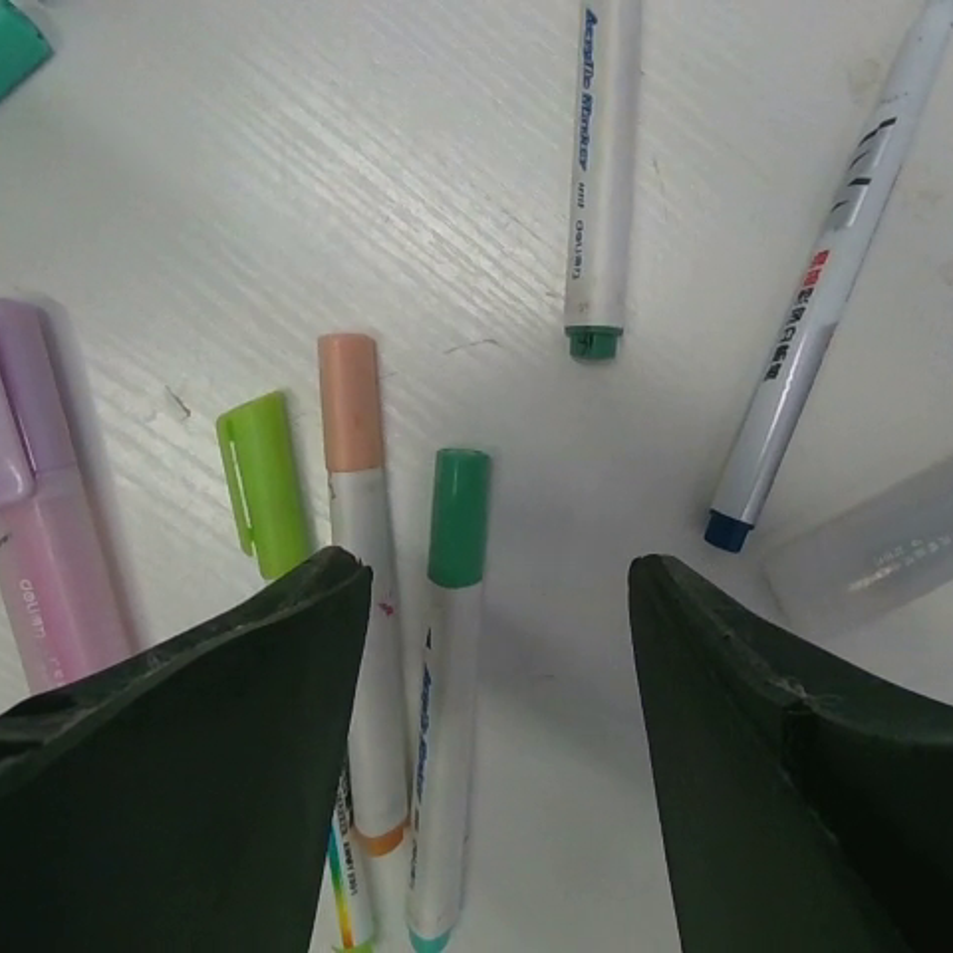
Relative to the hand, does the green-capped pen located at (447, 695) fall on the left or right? Left
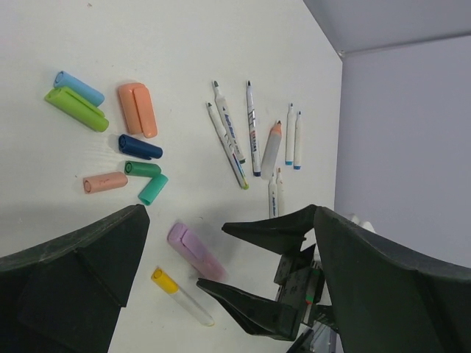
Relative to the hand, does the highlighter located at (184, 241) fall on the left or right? Left
